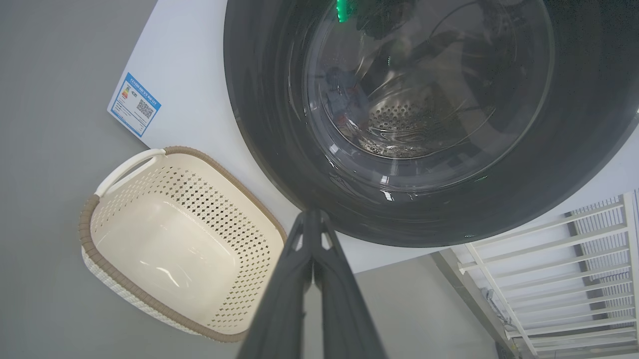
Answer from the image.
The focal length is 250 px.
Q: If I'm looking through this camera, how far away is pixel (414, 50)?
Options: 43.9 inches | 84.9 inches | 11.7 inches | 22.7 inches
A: 11.7 inches
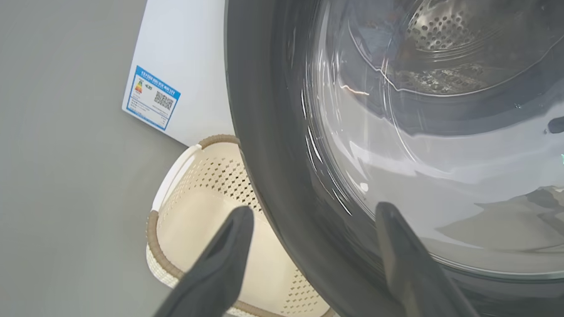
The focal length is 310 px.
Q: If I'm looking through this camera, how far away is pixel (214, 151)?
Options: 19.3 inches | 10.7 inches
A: 19.3 inches
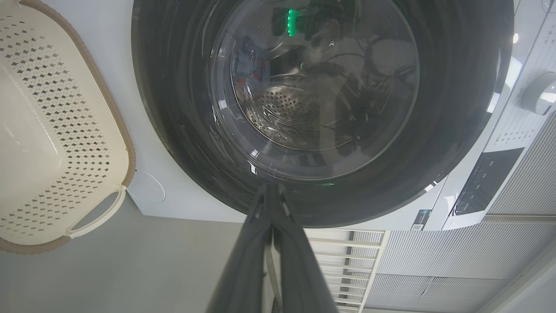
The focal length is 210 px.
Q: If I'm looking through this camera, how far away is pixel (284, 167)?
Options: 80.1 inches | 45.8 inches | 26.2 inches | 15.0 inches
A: 15.0 inches
